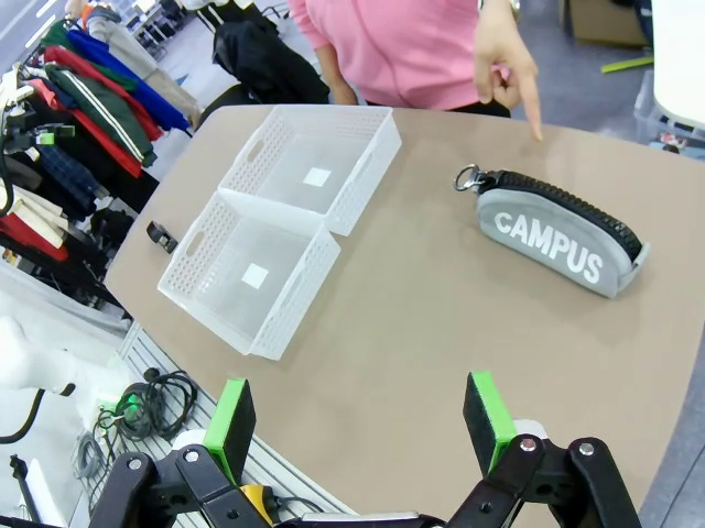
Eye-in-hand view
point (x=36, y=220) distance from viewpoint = 148.8 cm
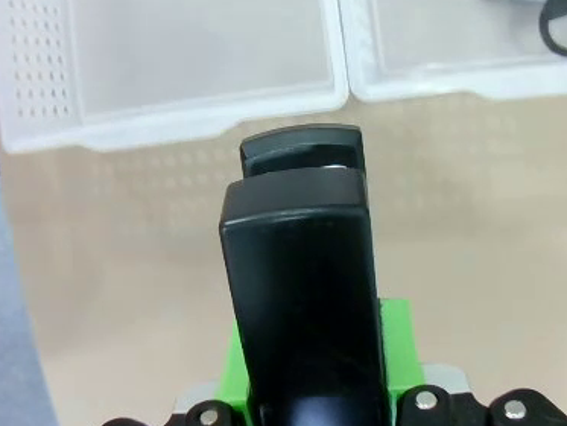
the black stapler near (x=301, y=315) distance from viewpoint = 10.5 cm
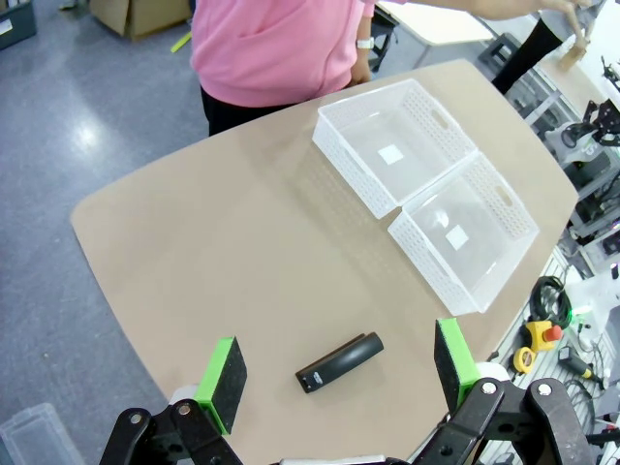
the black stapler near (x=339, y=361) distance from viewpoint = 43.7 cm
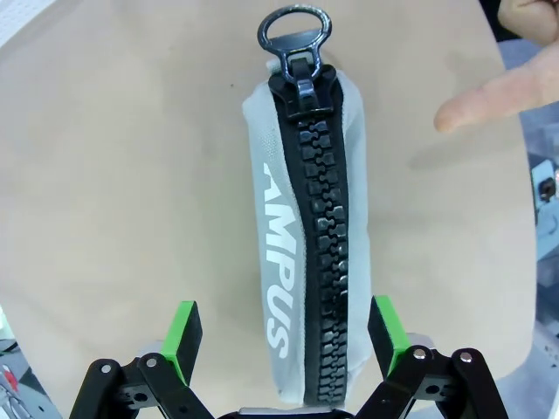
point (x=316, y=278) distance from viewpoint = 13.9 cm
